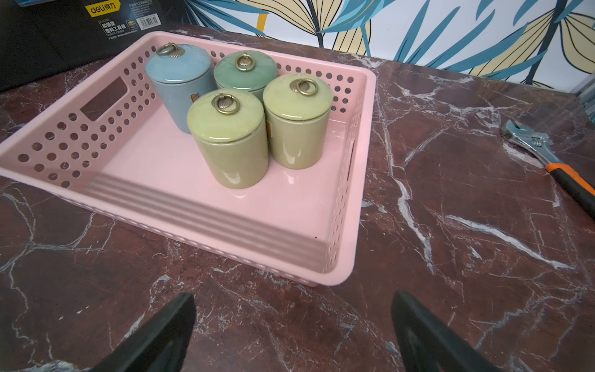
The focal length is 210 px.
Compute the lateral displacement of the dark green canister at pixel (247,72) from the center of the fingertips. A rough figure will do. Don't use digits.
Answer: six centimetres left
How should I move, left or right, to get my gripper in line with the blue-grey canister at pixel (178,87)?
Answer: left
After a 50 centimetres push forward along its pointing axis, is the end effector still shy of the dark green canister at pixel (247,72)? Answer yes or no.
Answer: no
